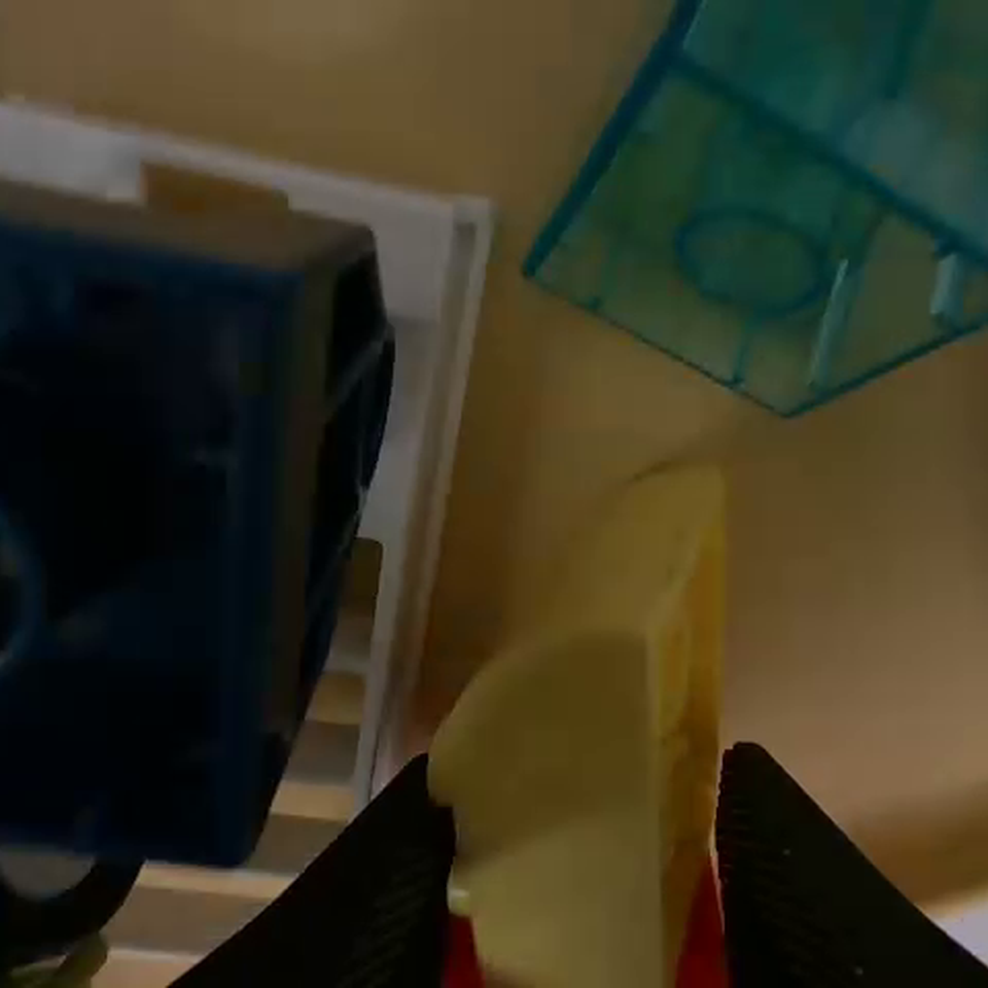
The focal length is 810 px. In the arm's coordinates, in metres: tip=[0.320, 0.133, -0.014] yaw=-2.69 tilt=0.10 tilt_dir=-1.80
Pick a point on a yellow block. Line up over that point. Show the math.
Yellow block: at (569, 791)
Going straight down, the gripper lands at: (589, 793)
Gap right in the picture ≈ -0.004 m
Gap up in the picture ≈ 0.019 m
Picture right, in the arm's axes = (cos(yaw), sin(yaw)) = (cos(-2.69), sin(-2.69)) = (-0.900, -0.436)
Picture up, in the arm's axes = (-sin(yaw), cos(yaw)) = (0.436, -0.900)
Move = gap right · picture right + gap up · picture up = -0.004 · (-0.900, -0.436) + 0.019 · (0.436, -0.900) = (0.012, -0.015) m
New position = tip + move = (0.320, 0.133) + (0.012, -0.015) = (0.332, 0.118) m
Length of the move = √(0.012² + (-0.015)²) = 0.019 m
Already lined up (within 0.02 m)? 0.019 < 0.02, so yes
